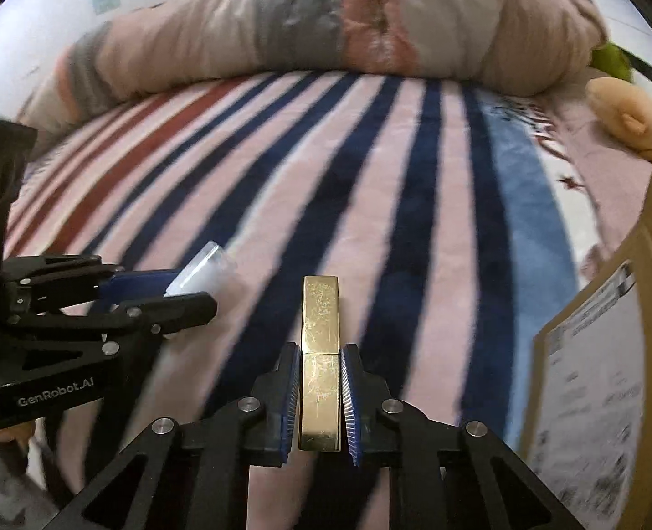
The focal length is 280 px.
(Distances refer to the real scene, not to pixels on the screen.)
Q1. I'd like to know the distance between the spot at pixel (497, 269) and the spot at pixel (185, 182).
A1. 28.0 cm

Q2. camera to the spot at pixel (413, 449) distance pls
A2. 5.9 cm

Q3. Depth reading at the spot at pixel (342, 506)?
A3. 9.6 cm

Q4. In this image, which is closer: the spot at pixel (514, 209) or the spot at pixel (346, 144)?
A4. the spot at pixel (514, 209)

